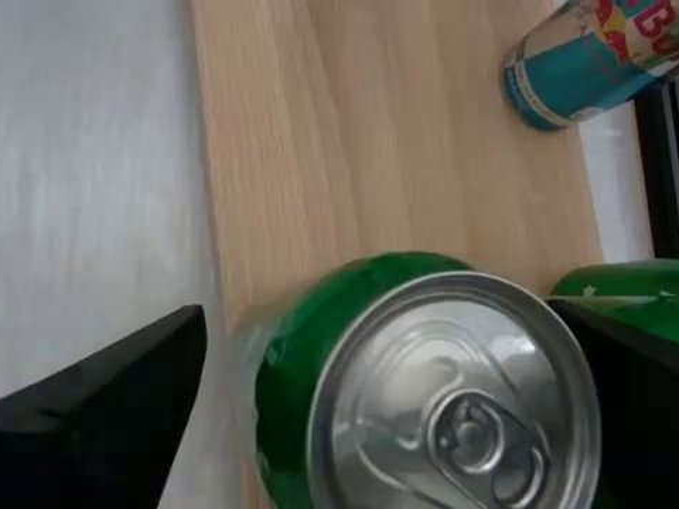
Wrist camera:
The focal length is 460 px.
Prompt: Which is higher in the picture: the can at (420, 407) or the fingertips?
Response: the fingertips

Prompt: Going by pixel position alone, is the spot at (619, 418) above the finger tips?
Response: no

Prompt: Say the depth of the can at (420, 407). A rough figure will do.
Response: 74 mm

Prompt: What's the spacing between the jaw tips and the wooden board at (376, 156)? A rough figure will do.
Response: 121 mm

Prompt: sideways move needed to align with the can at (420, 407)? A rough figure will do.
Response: right 4 mm

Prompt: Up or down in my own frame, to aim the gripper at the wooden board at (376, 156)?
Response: up

